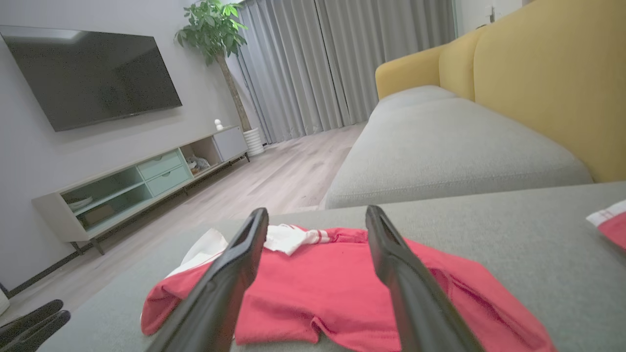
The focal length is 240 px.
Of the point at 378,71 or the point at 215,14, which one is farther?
the point at 215,14

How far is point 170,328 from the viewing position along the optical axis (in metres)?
0.061

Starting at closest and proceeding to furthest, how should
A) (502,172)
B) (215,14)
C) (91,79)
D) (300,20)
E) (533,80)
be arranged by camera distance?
1. (502,172)
2. (533,80)
3. (91,79)
4. (215,14)
5. (300,20)

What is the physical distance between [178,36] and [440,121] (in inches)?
124.01

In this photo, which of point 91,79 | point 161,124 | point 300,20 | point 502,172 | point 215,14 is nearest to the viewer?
point 502,172

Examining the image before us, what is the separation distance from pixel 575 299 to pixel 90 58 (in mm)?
2849

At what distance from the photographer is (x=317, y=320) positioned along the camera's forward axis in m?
0.207

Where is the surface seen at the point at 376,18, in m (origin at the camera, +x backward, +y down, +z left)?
(-2.941, -2.212, -0.785)

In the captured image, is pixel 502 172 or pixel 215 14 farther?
pixel 215 14

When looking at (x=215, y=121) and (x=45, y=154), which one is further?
(x=215, y=121)

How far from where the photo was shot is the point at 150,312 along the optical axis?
0.278m

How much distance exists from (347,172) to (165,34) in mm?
3093

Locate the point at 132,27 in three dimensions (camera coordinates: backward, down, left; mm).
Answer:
(-2258, -1653, 1763)

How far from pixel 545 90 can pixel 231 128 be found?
282.7 cm

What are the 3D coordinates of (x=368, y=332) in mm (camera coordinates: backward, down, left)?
(-194, 110, -45)

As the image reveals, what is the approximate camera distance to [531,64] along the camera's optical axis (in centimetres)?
64.9

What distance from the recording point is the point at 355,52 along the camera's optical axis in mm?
3178

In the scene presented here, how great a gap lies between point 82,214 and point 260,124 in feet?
9.217

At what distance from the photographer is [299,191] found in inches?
65.62

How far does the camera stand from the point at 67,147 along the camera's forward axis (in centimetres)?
174.5

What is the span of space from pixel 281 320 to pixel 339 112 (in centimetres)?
365.0

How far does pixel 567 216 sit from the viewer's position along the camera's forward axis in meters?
0.257

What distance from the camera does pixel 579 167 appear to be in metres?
0.438
